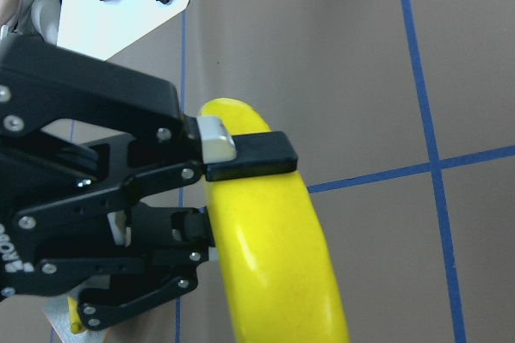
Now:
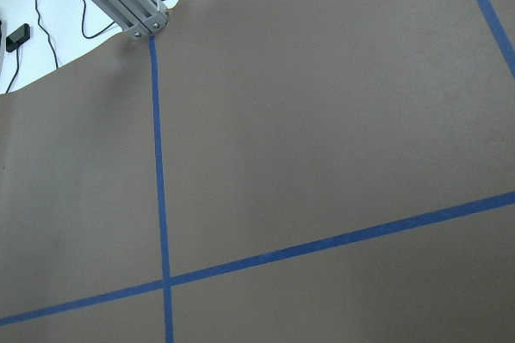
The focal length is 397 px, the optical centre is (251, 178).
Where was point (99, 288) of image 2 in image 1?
[347, 173]
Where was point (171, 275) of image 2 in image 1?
[440, 158]
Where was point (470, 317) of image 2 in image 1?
out of view
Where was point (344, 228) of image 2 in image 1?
out of view
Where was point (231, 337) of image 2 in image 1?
out of view
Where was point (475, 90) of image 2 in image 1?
out of view
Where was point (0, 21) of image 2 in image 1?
out of view
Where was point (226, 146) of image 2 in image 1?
[511, 12]
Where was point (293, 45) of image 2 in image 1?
out of view
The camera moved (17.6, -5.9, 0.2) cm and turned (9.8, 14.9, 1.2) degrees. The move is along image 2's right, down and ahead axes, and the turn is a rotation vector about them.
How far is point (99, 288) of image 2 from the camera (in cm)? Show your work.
Same point in image 1: (347, 173)
Lens distortion: small
Without the rotation = (347, 173) rotated by (-9.8, -14.9, -1.2) degrees = (243, 240)
Parallax in x = 243 - 99 = 144 px
Pixels from centre = 243 - 251 = -8 px
Depth = (focal length × move right - pixels from centre × move ahead) / parallax = (397 × 17.6 - (-8) × 0.2) / 144 = (6987.2 - (-1.6)) / 144 = 6988.8 / 144 = 48.5 cm
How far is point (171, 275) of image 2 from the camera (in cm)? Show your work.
Same point in image 1: (440, 158)
Lens distortion: small
Without the rotation = (440, 158) rotated by (-9.8, -14.9, -1.2) degrees = (326, 223)
Parallax in x = 326 - 171 = 155 px
Pixels from centre = 326 - 251 = 75 px
Depth = (focal length × move right - pixels from centre × move ahead) / parallax = (397 × 17.6 - 75 × 0.2) / 155 = (6987.2 - 15) / 155 = 6972.2 / 155 = 45.0 cm
